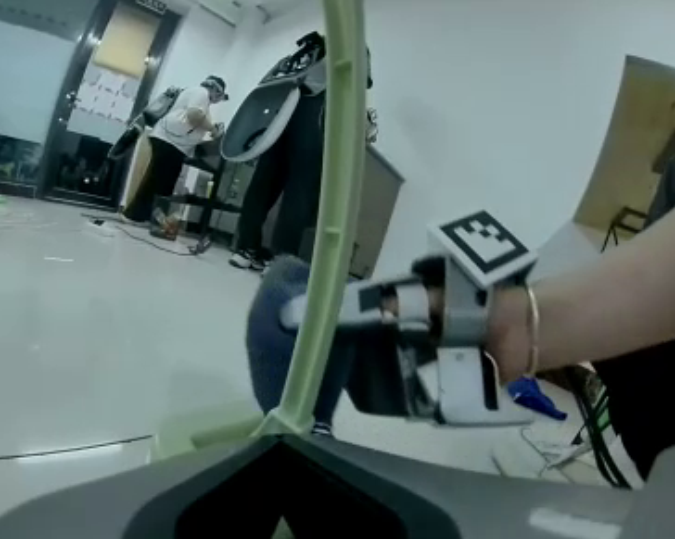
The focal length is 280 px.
Ranking the point at (392, 200) and the point at (295, 169) by distance from the camera, which comes out farther?
point at (392, 200)
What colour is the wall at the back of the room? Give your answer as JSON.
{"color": "white"}
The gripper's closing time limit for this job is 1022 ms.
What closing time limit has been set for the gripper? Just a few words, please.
1022 ms
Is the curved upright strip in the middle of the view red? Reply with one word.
Green
What's the depth of the spot near (332, 112) in this frame (feet)? Just the number.
0.4
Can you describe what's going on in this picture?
The view is tilted and shows a room with a pale, shiny floor, where an arm reaches in from the right wearing or holding a device with a black-and-white square marker on it. A rounded dark blue-grey object is beside the device, behind a curved upright strip. In the background, one person in a cap and a white top stands near a glass door, and another figure in dark clothing stands closer.
